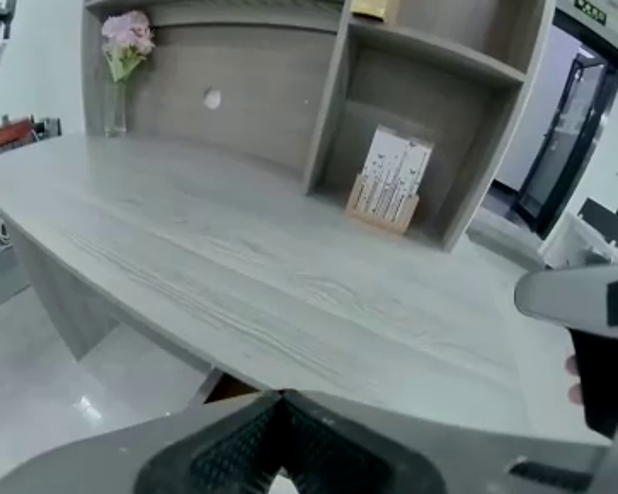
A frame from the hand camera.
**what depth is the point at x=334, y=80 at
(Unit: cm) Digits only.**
33.5

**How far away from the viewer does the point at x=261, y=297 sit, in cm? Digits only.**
21.5

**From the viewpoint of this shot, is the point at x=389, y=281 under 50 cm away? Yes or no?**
yes

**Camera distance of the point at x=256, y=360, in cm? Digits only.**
16.4

